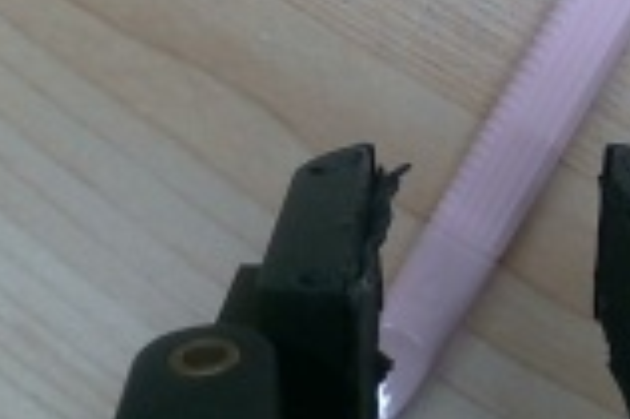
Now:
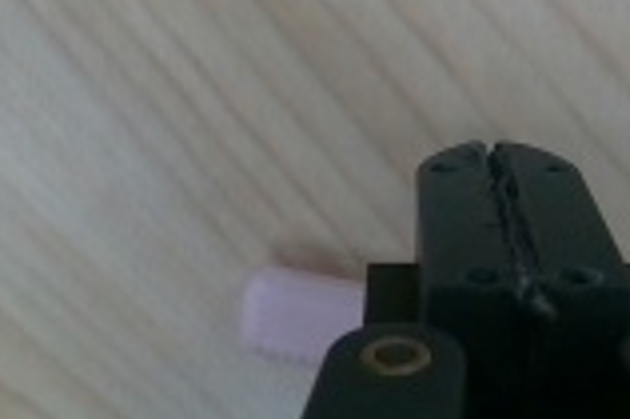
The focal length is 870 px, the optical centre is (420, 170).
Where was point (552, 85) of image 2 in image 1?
[163, 179]
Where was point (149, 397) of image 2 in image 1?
out of view
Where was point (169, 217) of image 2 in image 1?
out of view
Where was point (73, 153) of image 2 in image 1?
out of view
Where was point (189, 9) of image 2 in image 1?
out of view
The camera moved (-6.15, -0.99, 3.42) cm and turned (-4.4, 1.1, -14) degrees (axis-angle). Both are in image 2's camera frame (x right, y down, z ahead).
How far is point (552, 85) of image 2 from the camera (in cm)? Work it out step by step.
Match in image 1: (163, 179)
Lens distortion: small
Corrected for the turn = (163, 179) rotated by (4.4, -1.1, 14) degrees = (157, 47)
Disparity in x = 157 − 552 = -395 px
Pixels from centre = 157 − 420 = -263 px
Depth = (focal length × move right − pixels from centre × move ahead) / disparity = (870 × (-6.15) − (-263) × 3.42) / (-395) = (-5350.5 − (-899.46)) / (-395) = -4451.04 / (-395) = 11.3 cm
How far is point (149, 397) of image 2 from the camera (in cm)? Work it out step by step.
Match in image 1: out of view, so can't triangulate
Depth ≈ 12.7 cm
